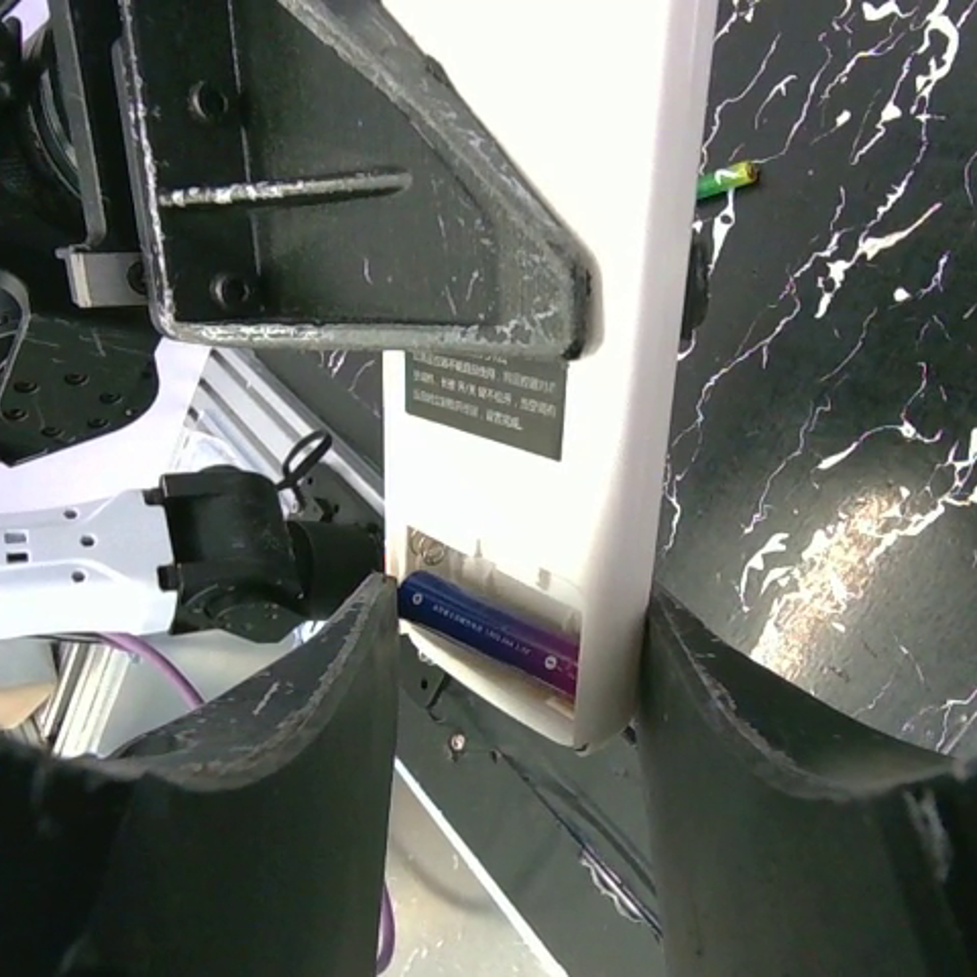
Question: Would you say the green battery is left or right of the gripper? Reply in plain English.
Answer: Relative to the gripper, the green battery is on the right.

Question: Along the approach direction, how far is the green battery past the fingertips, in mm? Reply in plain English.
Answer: The along-axis distance from the fingertips to the green battery works out to 280 mm.

